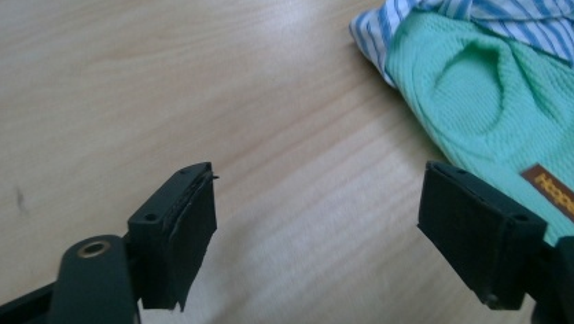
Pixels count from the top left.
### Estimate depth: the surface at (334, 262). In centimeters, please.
approximately 11.8cm

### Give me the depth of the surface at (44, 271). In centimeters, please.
approximately 11.8cm

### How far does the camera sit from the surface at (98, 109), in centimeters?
approximately 15.6cm

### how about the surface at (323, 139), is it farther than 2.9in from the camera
yep

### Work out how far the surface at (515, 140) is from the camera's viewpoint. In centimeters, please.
approximately 13.9cm

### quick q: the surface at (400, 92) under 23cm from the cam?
yep

